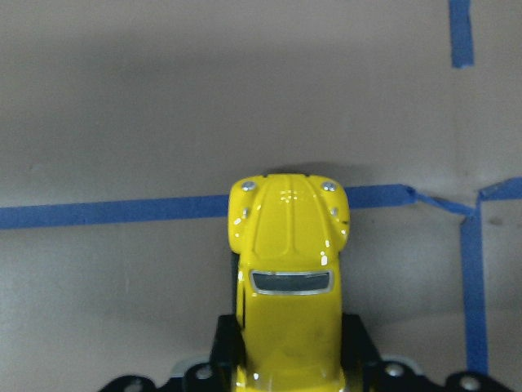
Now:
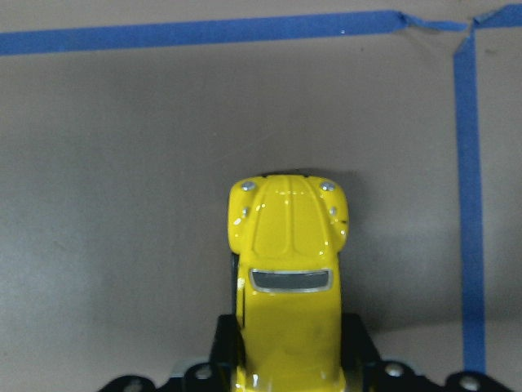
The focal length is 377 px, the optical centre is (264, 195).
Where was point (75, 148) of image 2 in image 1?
[99, 310]
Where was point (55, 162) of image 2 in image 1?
[80, 323]
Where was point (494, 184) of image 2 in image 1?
[499, 343]
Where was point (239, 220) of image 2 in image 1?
moved
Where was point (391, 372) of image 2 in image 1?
on the gripper
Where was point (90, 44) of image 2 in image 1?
[114, 212]
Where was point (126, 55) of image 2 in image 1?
[148, 223]
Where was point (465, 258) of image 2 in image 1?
out of view
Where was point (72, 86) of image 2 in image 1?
[96, 252]
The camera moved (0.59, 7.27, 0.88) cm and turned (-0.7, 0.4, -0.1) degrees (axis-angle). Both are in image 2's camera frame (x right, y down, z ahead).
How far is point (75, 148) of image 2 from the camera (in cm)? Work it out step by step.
Same point in image 1: (99, 310)
Lens distortion: small
Without the rotation = (99, 310) rotated by (0.7, -0.4, 0.1) degrees = (96, 305)
Disparity in y = 305 - 148 = 157 px
Pixels from centre = 305 - 195 = 110 px
Depth = (focal length * move down - pixels from centre * move ahead) / disparity = (377 * 7.27 - 110 * 0.88) / 157 = (2740.79 - 96.8) / 157 = 2643.99 / 157 = 16.8 cm
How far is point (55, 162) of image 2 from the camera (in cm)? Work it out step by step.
Same point in image 1: (80, 323)
Lens distortion: small
Without the rotation = (80, 323) rotated by (0.7, -0.4, 0.1) degrees = (77, 318)
Disparity in y = 318 - 162 = 156 px
Pixels from centre = 318 - 195 = 123 px
Depth = (focal length * move down - pixels from centre * move ahead) / disparity = (377 * 7.27 - 123 * 0.88) / 156 = (2740.79 - 108.24) / 156 = 2632.55 / 156 = 16.9 cm
